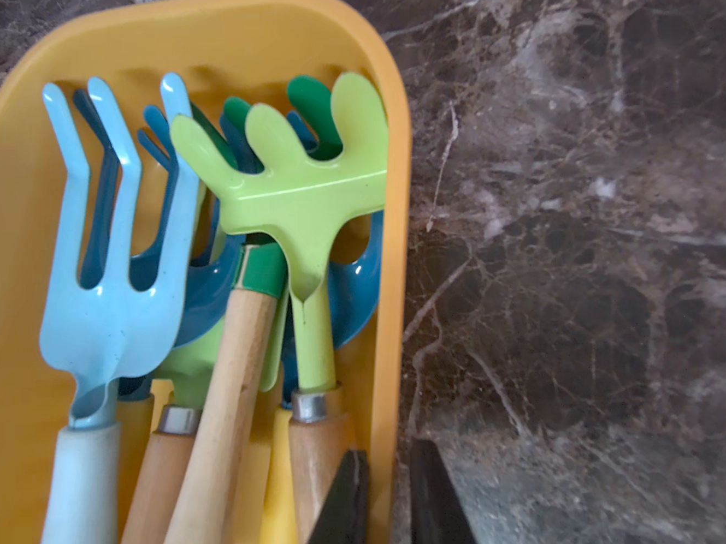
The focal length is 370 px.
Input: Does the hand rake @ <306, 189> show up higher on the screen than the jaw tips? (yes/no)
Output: yes
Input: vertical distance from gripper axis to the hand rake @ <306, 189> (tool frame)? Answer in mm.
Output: up 50
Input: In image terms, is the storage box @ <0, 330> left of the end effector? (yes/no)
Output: yes
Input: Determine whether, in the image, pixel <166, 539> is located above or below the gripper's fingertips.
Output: below
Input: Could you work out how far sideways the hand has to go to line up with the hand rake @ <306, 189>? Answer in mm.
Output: left 27
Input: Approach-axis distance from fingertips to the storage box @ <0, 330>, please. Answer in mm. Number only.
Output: 53
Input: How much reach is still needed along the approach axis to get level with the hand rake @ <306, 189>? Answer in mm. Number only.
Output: 68
